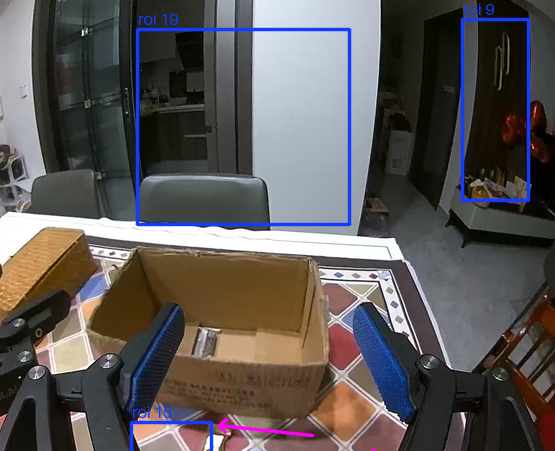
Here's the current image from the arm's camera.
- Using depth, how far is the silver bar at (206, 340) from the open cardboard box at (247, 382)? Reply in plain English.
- My estimate is 16.6 cm.
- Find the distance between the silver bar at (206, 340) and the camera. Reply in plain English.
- The silver bar at (206, 340) sits about 36.0 cm away.
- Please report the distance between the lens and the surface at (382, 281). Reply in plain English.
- The depth is 51.2 cm.
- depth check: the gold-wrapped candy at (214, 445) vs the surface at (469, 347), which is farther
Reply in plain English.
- The surface at (469, 347).
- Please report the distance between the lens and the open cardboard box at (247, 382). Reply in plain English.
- About 21.5 cm.
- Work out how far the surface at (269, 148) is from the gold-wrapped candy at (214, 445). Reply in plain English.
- Around 125.5 cm.
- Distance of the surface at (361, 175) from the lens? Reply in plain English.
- Depth: 134.7 cm.
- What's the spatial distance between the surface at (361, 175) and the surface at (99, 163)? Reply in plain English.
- Straight line: 165.0 cm.
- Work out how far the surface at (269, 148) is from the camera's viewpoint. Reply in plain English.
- I'd estimate 131.8 cm.
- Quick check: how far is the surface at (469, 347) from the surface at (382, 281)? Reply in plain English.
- The distance is about 115.0 cm.
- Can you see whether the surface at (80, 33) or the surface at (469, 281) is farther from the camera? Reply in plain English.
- I think the surface at (469, 281).
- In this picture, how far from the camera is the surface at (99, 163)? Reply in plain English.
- The surface at (99, 163) sits about 154.5 cm away.
